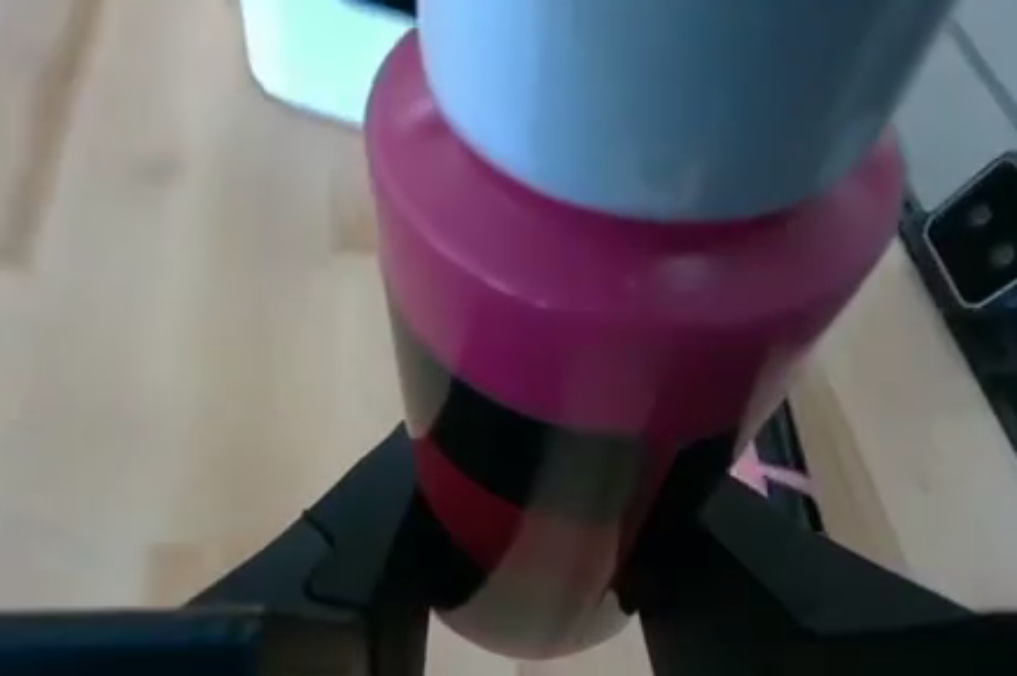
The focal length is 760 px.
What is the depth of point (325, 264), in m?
0.236
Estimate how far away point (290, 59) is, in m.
0.252
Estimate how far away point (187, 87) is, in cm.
26.7
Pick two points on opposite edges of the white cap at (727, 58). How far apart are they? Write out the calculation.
Real size ≈ 2.9 cm
Edges: (425, 58), (917, 58)
Apparent size = 917 - 425 = 492 px
